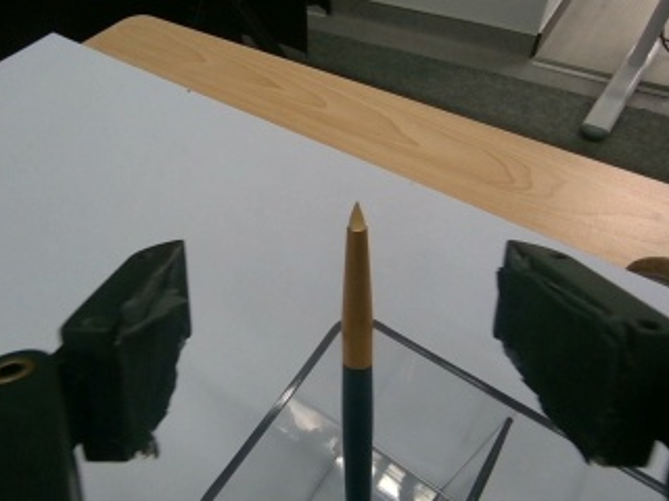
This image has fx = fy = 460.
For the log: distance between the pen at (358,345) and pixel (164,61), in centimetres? 41.7 centimetres.
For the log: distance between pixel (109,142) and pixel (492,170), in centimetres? 27.3 centimetres.
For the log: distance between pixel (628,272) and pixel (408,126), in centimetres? 17.9 centimetres.
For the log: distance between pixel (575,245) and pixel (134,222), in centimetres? 26.5 centimetres.
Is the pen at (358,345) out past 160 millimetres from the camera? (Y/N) N.
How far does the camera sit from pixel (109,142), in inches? 12.6 inches.
